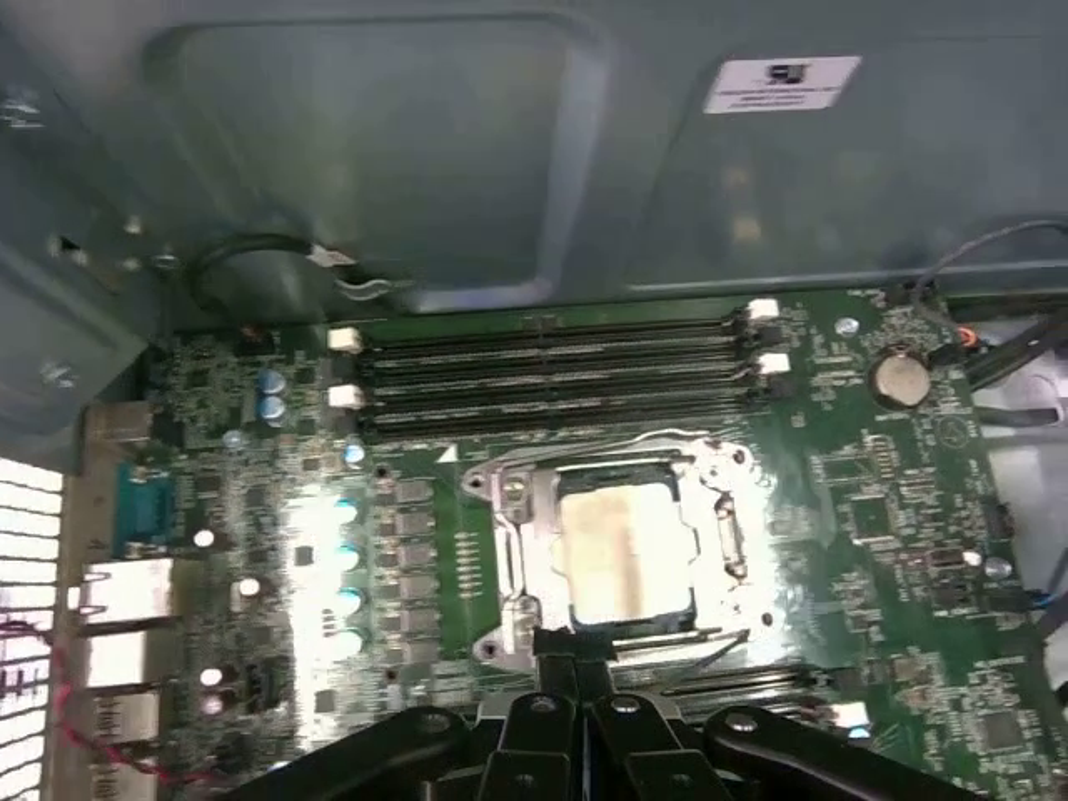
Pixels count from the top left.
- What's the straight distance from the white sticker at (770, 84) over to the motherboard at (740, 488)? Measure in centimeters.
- about 13.7 centimeters
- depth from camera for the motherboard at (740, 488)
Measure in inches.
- about 9.3 inches
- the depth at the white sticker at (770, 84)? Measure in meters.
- about 0.148 meters
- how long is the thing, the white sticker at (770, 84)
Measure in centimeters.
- about 3.1 centimeters
